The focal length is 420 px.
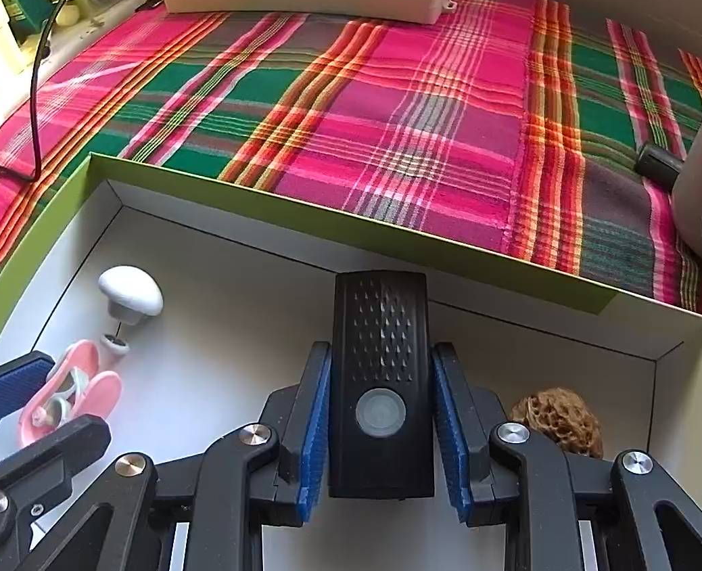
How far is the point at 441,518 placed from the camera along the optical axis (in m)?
0.11

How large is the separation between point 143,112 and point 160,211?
100mm

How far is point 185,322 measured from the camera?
14.4cm

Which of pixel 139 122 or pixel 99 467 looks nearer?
pixel 99 467

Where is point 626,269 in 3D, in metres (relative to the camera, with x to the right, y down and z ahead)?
(0.111, -0.004, 0.142)

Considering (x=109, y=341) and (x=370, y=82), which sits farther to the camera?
(x=370, y=82)

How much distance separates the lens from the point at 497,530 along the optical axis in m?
0.10

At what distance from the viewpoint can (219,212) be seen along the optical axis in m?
0.14

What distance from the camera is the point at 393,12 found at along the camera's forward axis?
0.24m

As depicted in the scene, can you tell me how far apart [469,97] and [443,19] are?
10.3 centimetres

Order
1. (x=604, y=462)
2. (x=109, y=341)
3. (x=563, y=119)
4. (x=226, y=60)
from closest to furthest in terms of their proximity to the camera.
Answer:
(x=604, y=462), (x=109, y=341), (x=563, y=119), (x=226, y=60)

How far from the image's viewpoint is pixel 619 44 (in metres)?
0.23

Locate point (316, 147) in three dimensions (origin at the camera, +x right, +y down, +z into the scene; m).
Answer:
(-0.016, -0.063, 0.183)

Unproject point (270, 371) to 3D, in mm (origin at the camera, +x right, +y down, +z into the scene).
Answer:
(-26, 28, 133)

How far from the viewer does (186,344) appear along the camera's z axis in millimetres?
140

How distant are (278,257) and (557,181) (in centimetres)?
12.5

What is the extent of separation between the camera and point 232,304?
0.479ft

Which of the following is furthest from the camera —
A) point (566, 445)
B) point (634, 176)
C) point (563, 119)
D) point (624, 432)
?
point (563, 119)

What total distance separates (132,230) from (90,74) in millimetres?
202

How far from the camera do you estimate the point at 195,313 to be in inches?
5.71

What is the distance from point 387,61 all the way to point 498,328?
17.2 centimetres

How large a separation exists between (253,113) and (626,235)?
0.623 ft

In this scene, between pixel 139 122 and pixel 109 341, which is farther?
pixel 139 122
